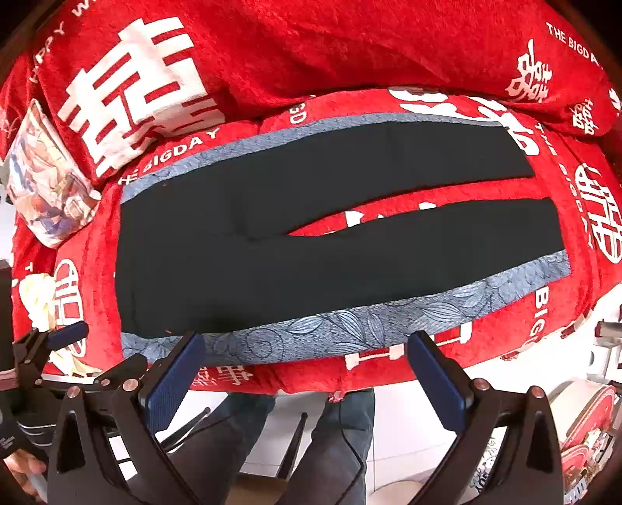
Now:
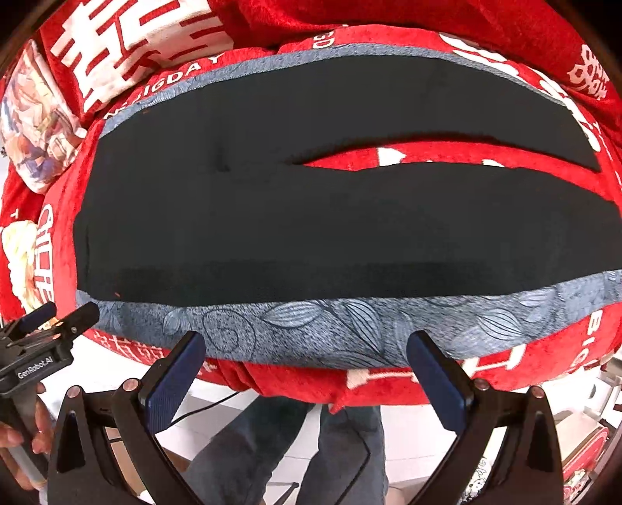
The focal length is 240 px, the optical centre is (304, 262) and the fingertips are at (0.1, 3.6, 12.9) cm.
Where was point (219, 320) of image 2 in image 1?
[257, 336]
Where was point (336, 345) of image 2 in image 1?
[335, 340]
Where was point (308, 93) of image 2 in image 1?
[294, 172]
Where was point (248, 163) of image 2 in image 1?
[260, 231]
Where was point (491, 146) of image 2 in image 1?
[426, 191]
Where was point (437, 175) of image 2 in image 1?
[385, 225]
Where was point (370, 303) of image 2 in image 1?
[351, 311]
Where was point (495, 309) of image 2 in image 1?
[434, 303]
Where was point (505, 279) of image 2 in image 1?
[441, 283]
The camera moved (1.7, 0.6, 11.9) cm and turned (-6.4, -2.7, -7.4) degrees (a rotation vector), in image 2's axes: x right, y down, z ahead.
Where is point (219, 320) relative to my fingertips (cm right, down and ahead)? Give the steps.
Match in image 1: (257, 336)
Lens distortion: small
With the camera's turn undone = (257, 336) rotated by (6.4, 2.7, 7.4) degrees = (263, 301)
Shift in x = 263 - 219 = 44 px
Pixels from centre = 263 - 304 = -41 px
Depth = (focal length · move right - pixels from centre · move ahead) / shift = (240 · 1.7 - (-41) · 11.9) / 44 = (408 - (-487.9)) / 44 = 895.9 / 44 = 20.4 cm
Right of the camera ≈ -7.7 cm
Down from the camera ≈ 5.2 cm
Offset = (right, down, depth) - fingertips = (-7.7, 5.2, 20.4) - (0.1, 3.6, 12.9) = (-7.8, 1.6, 7.5) cm
If I closed now, would that point be between the fingertips? no
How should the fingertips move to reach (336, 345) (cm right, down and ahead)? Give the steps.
Match in image 1: (335, 340)
Lens distortion: small
With the camera's turn undone = (335, 340) rotated by (6.4, 2.7, 7.4) degrees = (337, 316)
Shift in y = 316 - 345 = -29 px
Pixels from centre = 316 - 262 = 54 px
Depth = (focal length · move down - pixels from centre · move ahead) / shift = (240 · 0.6 - 54 · 11.9) / (-29) = (144 - 642.6) / (-29) = -498.6 / (-29) = 17.2 cm
Right of the camera ≈ 2.4 cm
Down from the camera ≈ 6.2 cm
Offset = (right, down, depth) - fingertips = (2.4, 6.2, 17.2) - (0.1, 3.6, 12.9) = (2.3, 2.6, 4.3) cm
If I closed now, would that point be between the fingertips? no
